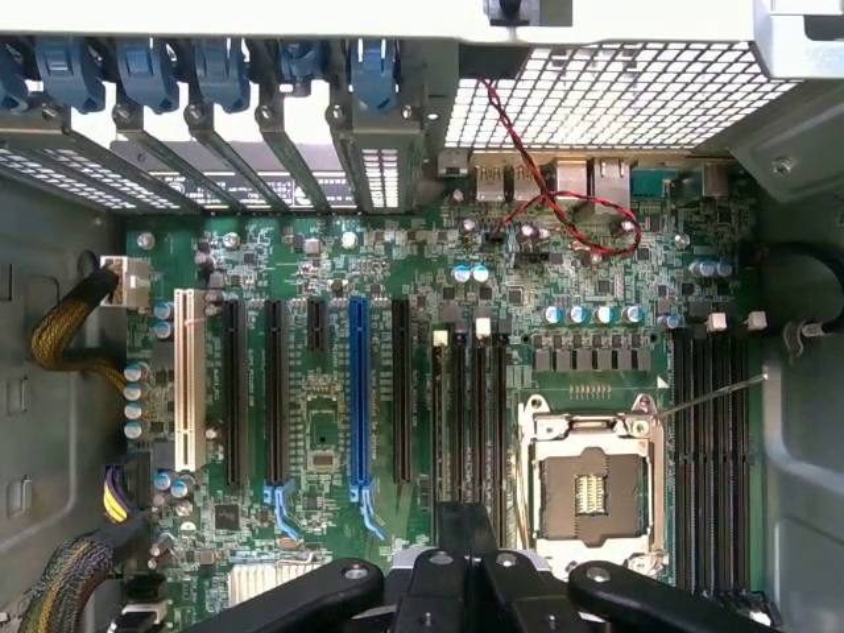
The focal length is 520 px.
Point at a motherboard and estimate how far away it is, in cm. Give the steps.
Pixel: (340, 375)
Edge pixels: (127, 419), (751, 374)
Apparent span = sqrt((751 - 127)^2 + (419 - 374)^2) = 626 px
Real span: about 31.0 cm
Depth = focal length * real span / apparent span = 520 * 31.0 / 626 = 25.8 cm
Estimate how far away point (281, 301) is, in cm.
25.0
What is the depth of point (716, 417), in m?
0.262
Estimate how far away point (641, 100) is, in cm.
17.9
